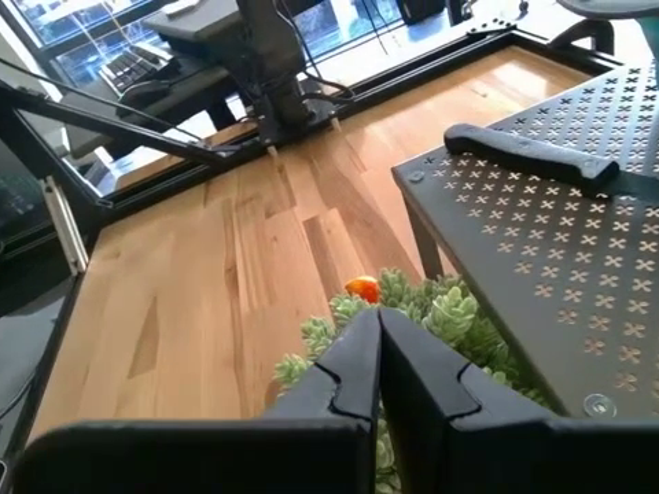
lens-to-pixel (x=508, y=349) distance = 19 centimeters
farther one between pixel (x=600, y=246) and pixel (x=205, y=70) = pixel (x=205, y=70)
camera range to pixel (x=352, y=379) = 7 centimeters
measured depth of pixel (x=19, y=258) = 74 centimeters
